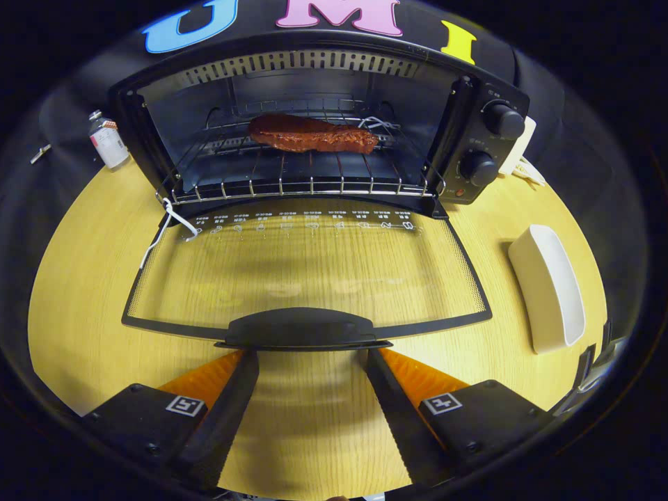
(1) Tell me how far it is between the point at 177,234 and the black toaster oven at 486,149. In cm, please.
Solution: Around 31.0 centimeters
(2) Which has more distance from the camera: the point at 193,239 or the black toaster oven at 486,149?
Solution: The point at 193,239
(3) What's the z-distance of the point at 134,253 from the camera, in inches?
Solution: Around 7.0 inches
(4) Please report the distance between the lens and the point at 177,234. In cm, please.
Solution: Around 19.4 centimeters
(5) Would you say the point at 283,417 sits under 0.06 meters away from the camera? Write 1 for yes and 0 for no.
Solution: 0
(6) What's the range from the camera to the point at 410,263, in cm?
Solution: Around 19.2 centimeters
